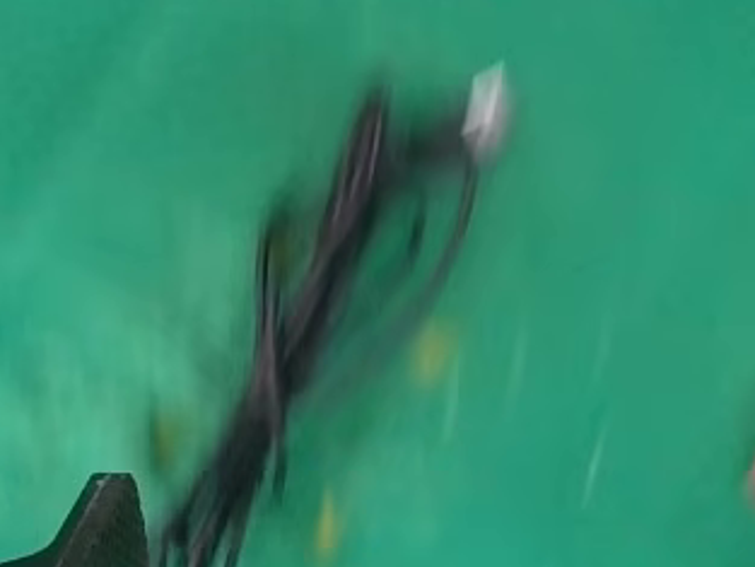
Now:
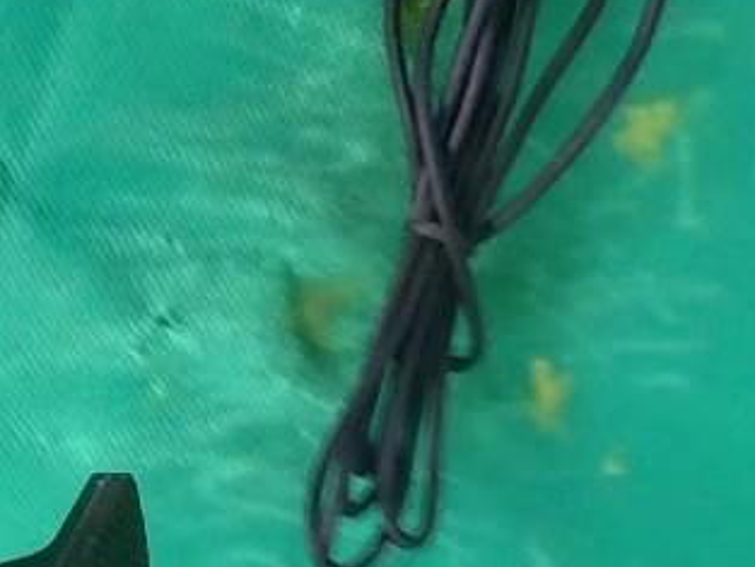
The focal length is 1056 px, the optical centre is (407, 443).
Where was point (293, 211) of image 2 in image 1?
[164, 355]
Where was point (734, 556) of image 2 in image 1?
out of view
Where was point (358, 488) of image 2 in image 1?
out of view
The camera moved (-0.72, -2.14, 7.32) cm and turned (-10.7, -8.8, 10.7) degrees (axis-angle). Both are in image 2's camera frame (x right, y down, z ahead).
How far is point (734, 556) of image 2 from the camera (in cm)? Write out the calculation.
In image 1: out of view, so can't triangulate
Depth ≈ 25.4 cm
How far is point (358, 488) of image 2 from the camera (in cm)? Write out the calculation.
In image 1: out of view, so can't triangulate
Depth ≈ 21.4 cm
